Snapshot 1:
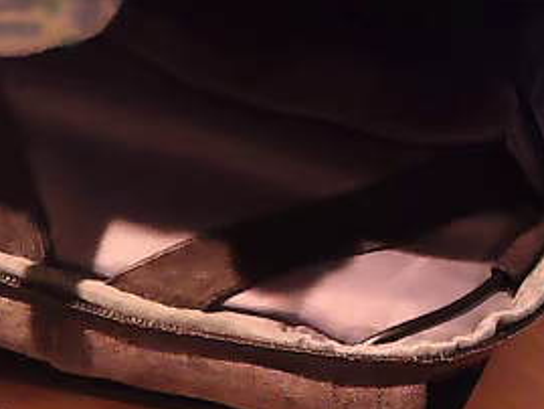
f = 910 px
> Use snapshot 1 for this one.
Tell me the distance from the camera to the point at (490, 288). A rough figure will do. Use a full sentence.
The camera sees the point at (490, 288) at a depth of 276 mm.
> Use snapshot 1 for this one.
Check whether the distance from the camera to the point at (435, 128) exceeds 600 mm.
No.
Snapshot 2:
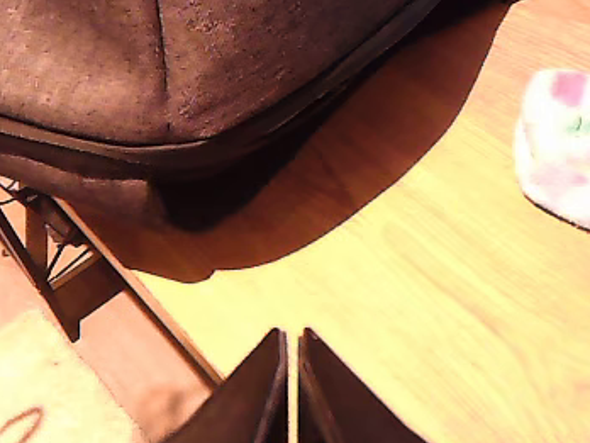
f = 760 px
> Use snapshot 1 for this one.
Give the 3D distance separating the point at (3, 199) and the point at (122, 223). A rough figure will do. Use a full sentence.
Measured point to point, the point at (3, 199) and the point at (122, 223) are 36 mm apart.
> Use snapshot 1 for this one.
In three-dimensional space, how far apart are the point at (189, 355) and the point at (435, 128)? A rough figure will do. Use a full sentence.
The actual distance between the point at (189, 355) and the point at (435, 128) is close to 106 mm.
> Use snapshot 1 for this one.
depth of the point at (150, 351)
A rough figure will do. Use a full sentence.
The point at (150, 351) sits 272 mm from the camera.
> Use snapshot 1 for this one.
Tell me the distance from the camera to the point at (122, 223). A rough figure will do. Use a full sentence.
The point at (122, 223) sits 280 mm from the camera.
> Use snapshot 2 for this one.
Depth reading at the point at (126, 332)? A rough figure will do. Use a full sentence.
The point at (126, 332) is at a depth of 1159 mm.
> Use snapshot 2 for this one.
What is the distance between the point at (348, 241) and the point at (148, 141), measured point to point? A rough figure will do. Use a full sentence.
Taking depth into account, the point at (348, 241) and the point at (148, 141) are 110 mm apart.
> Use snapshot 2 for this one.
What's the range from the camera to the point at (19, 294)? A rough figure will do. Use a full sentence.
Measured from the camera, the point at (19, 294) is 1204 mm away.
